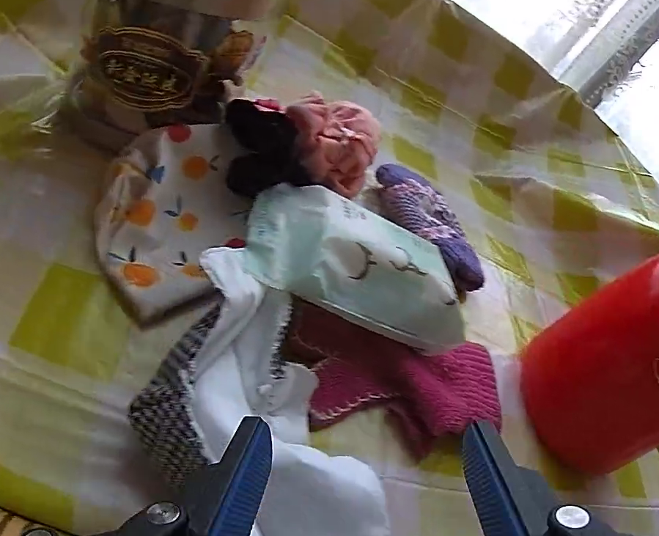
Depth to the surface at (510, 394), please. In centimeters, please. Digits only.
31.1

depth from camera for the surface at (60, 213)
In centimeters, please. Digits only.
22.9

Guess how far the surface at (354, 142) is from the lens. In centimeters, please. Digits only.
31.5

